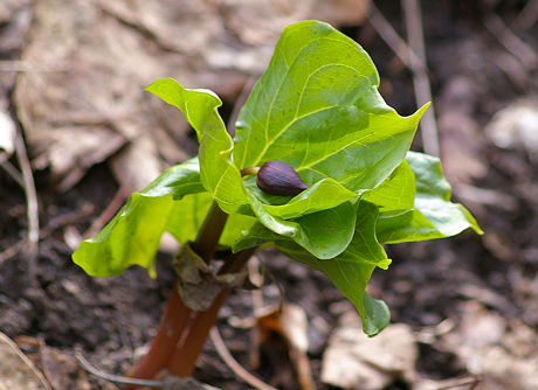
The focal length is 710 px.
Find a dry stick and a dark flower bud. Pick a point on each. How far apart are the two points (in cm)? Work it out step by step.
Dry stick: pixel (29, 207), depth ~ 41.6 cm
Dark flower bud: pixel (280, 179), depth ~ 29.0 cm
Gap across the image ~ 14.6 cm
Depth gap = 41.6 - 29.0 = 12.6 cm
Total distance = sqrt(gap across the image**2 + depth gap**2) = sqrt(14.6**2 + 12.6**2) = 19.3 cm
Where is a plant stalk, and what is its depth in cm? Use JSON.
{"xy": [176, 303], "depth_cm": 33.9}
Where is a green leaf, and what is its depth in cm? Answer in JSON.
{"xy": [323, 112], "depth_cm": 30.2}
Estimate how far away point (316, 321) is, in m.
0.489
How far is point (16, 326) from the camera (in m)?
0.376
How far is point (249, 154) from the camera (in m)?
0.318
